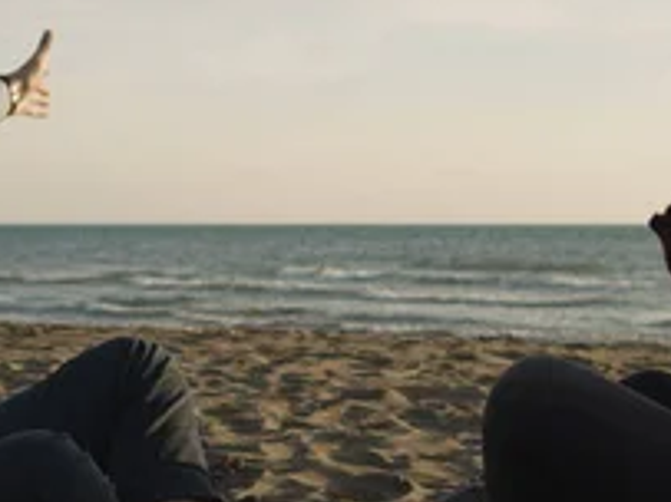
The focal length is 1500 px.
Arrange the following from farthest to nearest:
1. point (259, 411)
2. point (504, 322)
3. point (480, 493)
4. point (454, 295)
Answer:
point (454, 295) > point (504, 322) > point (259, 411) > point (480, 493)

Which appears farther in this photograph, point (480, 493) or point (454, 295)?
point (454, 295)

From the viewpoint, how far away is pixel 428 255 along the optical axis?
4655 cm

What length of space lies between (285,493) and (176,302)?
60.7 feet

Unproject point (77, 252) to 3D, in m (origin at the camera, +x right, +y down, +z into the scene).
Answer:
(-9.94, 0.06, 57.26)

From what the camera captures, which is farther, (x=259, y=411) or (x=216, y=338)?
(x=216, y=338)

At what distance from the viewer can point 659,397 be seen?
13.1ft

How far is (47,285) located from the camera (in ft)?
99.2

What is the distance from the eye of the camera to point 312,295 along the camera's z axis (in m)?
25.3

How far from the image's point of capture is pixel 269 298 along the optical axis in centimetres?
2390

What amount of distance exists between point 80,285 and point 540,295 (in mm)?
9737

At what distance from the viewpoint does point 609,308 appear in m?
22.1

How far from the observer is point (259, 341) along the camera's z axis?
1324 cm

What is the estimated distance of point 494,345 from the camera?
1332 centimetres

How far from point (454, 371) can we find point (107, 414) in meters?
6.36

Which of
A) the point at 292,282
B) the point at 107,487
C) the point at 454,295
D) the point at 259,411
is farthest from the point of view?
the point at 292,282

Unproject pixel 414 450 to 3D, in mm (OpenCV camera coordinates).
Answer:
(333, 852, 6418)

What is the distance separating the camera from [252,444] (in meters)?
6.40

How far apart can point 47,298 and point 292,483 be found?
2064 cm

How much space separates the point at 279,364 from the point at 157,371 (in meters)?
6.76

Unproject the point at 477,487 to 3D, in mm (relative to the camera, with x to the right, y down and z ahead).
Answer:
(388, 652, 4168)

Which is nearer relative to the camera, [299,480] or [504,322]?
[299,480]

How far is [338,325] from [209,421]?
11.2 metres
